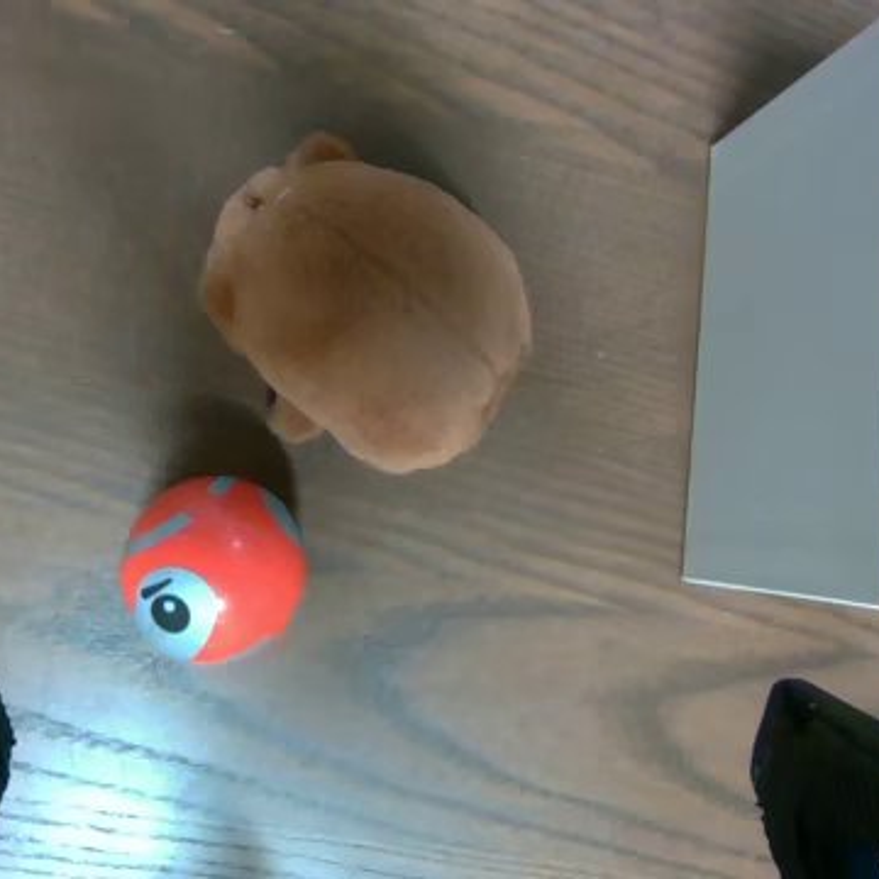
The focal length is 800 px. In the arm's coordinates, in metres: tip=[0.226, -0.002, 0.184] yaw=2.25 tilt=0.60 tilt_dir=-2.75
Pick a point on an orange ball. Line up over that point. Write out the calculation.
Orange ball: pixel (213, 565)
Spot straight below the gripper: (272, 609)
Gap right in the image: about -0.018 m
Gap up in the image: about 0.013 m
Image right, in the arm's axes = (cos(yaw), sin(yaw)) = (cos(2.25), sin(2.25)) = (-0.628, 0.778)
Image up, in the arm's axes = (-sin(yaw), cos(yaw)) = (-0.778, -0.628)
Move = gap right * image right + gap up * image up = -0.018 * (-0.628, 0.778) + 0.013 * (-0.778, -0.628) = (0.001, -0.022) m
Target = tip + move = (0.226, -0.002) + (0.001, -0.022) = (0.227, -0.024) m
Length of the move = sqrt(0.001^2 + (-0.022)^2) = 0.022 m
Already lined up (within 0.02 m)? 0.022 >= 0.02, so no
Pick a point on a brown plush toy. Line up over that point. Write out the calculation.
Brown plush toy: pixel (360, 284)
Spot straight below the gripper: (272, 609)
Gap right in the image: about 0.021 m
Gap up in the image: about 0.093 m
Image right, in the arm's axes = (cos(yaw), sin(yaw)) = (cos(2.25), sin(2.25)) = (-0.628, 0.778)
Image up, in the arm's axes = (-sin(yaw), cos(yaw)) = (-0.778, -0.628)
Move = gap right * image right + gap up * image up = 0.021 * (-0.628, 0.778) + 0.093 * (-0.778, -0.628) = (-0.086, -0.042) m
Target = tip + move = (0.226, -0.002) + (-0.086, -0.042) = (0.140, -0.044) m
Length of the move = sqrt((-0.086)^2 + (-0.042)^2) = 0.096 m
Already lined up (within 0.02 m)? 0.096 >= 0.02, so no
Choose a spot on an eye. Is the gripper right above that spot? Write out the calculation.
Eye: pixel (177, 609)
Spot straight below the gripper: (272, 609)
Gap right in the image: about -0.027 m
Gap up in the image: about 0.000 m
Image right, in the arm's axes = (cos(yaw), sin(yaw)) = (cos(2.25), sin(2.25)) = (-0.628, 0.778)
Image up, in the arm's axes = (-sin(yaw), cos(yaw)) = (-0.778, -0.628)
Move = gap right * image right + gap up * image up = -0.027 * (-0.628, 0.778) + 0.000 * (-0.778, -0.628) = (0.017, -0.021) m
Target = tip + move = (0.226, -0.002) + (0.017, -0.021) = (0.243, -0.023) m
Length of the move = sqrt(0.017^2 + (-0.021)^2) = 0.027 m
Lined up (within 0.02 m)? 0.027 >= 0.02, so no
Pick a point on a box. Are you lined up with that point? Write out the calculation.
Box: pixel (865, 501)
Spot straight below the gripper: (272, 609)
Gap right in the image: about 0.164 m
Gap up in the image: about 0.032 m
Image right, in the arm's axes = (cos(yaw), sin(yaw)) = (cos(2.25), sin(2.25)) = (-0.628, 0.778)
Image up, in the arm's axes = (-sin(yaw), cos(yaw)) = (-0.778, -0.628)
Move = gap right * image right + gap up * image up = 0.164 * (-0.628, 0.778) + 0.032 * (-0.778, -0.628) = (-0.128, 0.107) m
Target = tip + move = (0.226, -0.002) + (-0.128, 0.107) = (0.098, 0.105) m
Length of the move = sqrt((-0.128)^2 + 0.107^2) = 0.167 m
Lined up (within 0.02 m)? 0.167 >= 0.02, so no
